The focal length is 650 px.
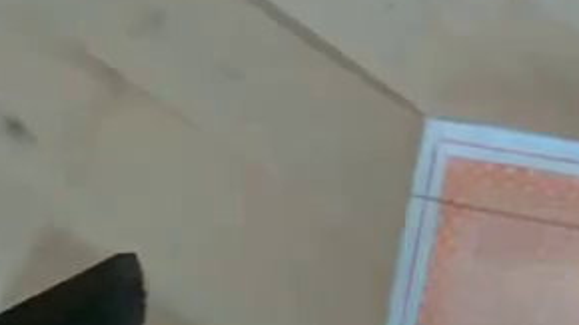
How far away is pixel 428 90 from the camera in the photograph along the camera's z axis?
0.189 m

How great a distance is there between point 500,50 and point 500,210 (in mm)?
46

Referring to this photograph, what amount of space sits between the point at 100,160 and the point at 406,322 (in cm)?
10.6

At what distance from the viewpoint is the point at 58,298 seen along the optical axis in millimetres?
88

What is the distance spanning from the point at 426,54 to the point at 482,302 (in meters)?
0.075

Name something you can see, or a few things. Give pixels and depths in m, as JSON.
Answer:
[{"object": "pink-white card", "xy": [526, 302], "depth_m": 0.189}]

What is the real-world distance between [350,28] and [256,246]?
7.1cm

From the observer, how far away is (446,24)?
0.186m

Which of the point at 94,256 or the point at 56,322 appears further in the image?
the point at 94,256

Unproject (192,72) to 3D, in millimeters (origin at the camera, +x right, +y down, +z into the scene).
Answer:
(-29, -27, 197)

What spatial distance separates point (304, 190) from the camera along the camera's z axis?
7.73 inches

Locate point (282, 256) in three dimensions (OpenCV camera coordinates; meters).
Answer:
(-0.002, 0.029, 0.199)

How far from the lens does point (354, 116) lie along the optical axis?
19.2cm

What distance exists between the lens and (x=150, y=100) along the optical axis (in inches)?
7.86

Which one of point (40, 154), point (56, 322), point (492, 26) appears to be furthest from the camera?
point (40, 154)

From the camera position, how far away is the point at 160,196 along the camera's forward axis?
0.202 meters

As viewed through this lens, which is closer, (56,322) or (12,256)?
(56,322)

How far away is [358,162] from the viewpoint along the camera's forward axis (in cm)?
19.3
